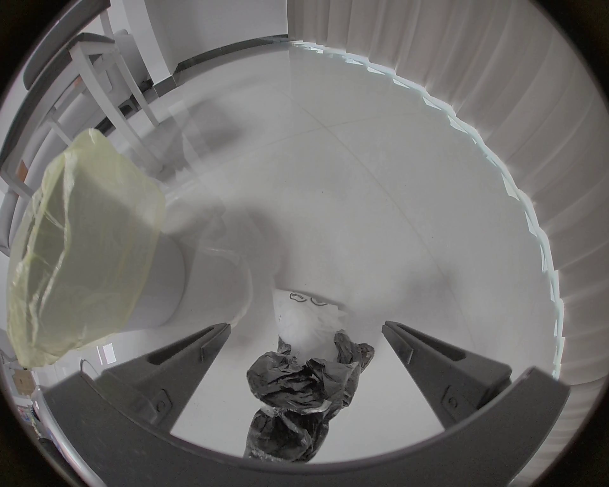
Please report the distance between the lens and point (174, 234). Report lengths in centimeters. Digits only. 27.3
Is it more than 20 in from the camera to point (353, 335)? No
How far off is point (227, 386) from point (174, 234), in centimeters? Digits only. 28.8
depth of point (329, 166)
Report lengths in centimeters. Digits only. 32.5
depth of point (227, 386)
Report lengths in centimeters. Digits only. 18.8
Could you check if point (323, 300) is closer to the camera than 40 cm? Yes
